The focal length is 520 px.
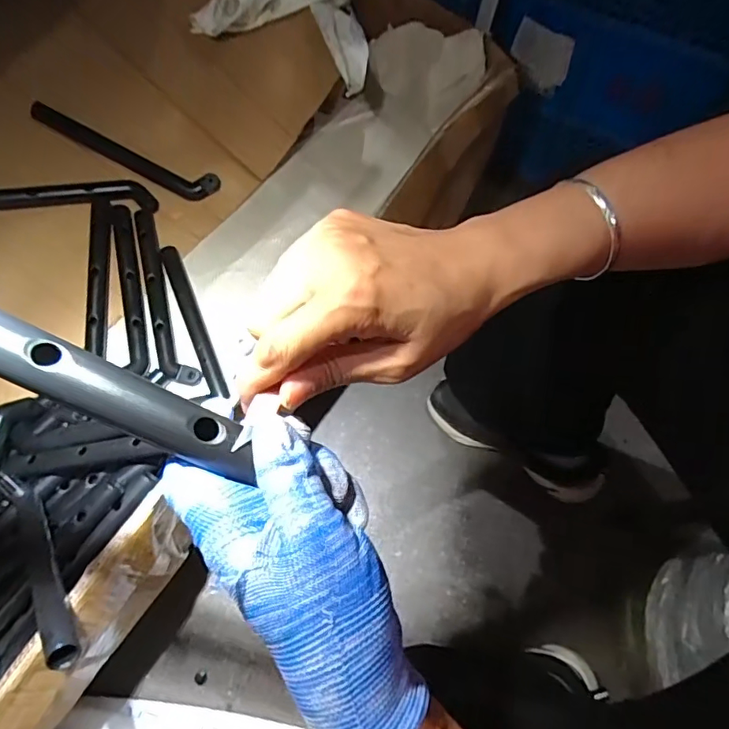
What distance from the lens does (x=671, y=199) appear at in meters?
0.276

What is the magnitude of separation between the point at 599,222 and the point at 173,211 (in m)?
0.630

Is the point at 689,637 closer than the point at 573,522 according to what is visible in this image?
Yes

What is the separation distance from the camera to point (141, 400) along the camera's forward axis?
0.675ft

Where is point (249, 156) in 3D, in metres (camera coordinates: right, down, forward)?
(-0.170, -0.307, 0.767)

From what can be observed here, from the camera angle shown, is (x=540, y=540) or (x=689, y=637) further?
(x=540, y=540)

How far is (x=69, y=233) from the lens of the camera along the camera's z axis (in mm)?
684

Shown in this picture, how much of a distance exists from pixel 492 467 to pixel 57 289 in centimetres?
63.4

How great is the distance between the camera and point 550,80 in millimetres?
785

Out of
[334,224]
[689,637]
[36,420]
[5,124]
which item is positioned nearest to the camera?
[334,224]

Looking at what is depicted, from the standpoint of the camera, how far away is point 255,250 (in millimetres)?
727

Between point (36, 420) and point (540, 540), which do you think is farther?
point (540, 540)

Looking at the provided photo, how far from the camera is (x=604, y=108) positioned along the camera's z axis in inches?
33.26

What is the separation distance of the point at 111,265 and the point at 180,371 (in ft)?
0.552

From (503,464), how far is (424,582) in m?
0.199

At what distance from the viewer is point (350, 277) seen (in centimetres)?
20.8

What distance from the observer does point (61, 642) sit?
0.376 meters

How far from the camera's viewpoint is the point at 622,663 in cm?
65.2

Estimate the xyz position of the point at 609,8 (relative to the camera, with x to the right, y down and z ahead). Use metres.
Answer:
(0.324, -0.471, 0.686)

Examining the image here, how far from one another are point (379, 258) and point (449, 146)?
1.529ft

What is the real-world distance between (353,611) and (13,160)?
0.804 meters

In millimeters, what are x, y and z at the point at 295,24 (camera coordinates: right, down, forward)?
(-91, -451, 687)

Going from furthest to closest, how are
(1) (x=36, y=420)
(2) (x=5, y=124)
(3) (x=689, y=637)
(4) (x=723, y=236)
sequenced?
1. (2) (x=5, y=124)
2. (1) (x=36, y=420)
3. (3) (x=689, y=637)
4. (4) (x=723, y=236)
